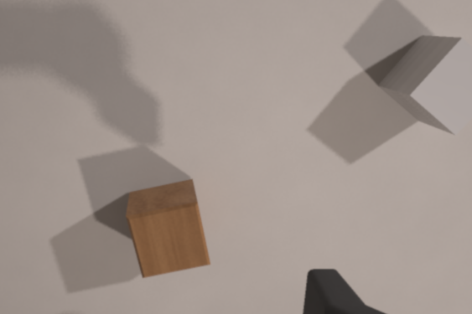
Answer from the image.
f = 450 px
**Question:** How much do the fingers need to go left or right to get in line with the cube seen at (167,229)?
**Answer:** right: 0.7 centimetres

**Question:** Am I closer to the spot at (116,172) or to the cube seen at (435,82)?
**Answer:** the spot at (116,172)

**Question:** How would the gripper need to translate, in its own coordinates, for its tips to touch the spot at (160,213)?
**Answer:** right: 0.5 centimetres; up: 0.9 centimetres; forward: 3.6 centimetres

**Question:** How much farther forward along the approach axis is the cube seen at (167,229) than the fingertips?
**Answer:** 3.6 centimetres

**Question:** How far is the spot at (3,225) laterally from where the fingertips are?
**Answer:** left: 6.1 centimetres

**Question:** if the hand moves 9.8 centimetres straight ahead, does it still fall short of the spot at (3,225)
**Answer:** no

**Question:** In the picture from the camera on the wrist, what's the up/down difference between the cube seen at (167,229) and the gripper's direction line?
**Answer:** up: 0.3 centimetres

